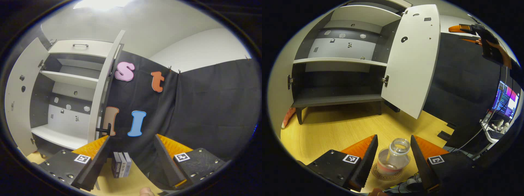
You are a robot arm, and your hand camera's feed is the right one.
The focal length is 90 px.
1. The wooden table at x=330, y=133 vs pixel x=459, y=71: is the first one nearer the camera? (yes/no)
yes
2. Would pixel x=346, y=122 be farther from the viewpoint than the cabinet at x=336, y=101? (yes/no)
yes
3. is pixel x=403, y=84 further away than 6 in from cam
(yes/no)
yes
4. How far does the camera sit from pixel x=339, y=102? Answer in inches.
I'd say 13.5 in.
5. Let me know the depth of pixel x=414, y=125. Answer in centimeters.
Close to 52.8 cm.
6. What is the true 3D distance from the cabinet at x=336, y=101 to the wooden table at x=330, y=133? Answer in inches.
Straight line: 7.3 in.
